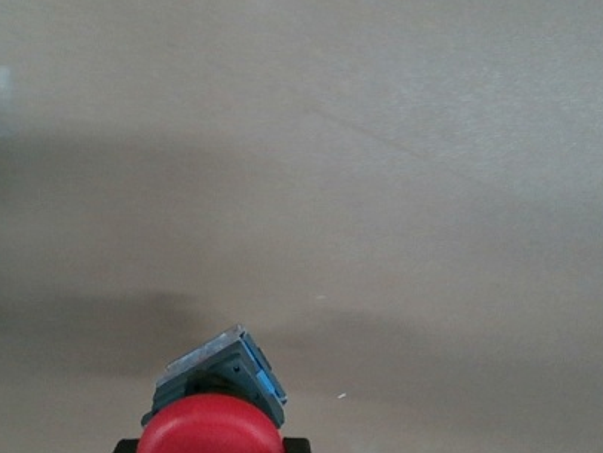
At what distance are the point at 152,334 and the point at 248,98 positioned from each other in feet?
0.384

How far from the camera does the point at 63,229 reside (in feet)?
0.828

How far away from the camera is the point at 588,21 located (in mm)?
260

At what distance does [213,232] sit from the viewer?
0.851ft

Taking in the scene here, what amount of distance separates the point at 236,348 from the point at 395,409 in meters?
0.122

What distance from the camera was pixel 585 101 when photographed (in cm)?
26.6

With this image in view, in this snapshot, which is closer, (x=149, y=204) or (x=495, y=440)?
(x=149, y=204)

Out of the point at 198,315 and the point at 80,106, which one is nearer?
the point at 80,106

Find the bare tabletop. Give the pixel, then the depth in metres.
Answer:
(363,115), 0.258 metres

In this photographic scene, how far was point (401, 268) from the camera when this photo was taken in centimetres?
27.0

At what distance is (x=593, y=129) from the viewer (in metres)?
0.269

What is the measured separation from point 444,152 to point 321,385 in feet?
0.401

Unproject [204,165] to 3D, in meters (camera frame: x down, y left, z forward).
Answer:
(-0.027, 0.043, 0.254)

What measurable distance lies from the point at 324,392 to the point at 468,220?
4.15 inches

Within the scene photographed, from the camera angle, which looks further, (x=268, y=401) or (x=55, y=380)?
(x=55, y=380)

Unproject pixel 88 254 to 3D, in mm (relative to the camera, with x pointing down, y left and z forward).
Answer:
(13, 98, 255)

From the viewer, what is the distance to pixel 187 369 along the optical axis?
0.188 meters

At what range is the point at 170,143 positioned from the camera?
0.251 metres
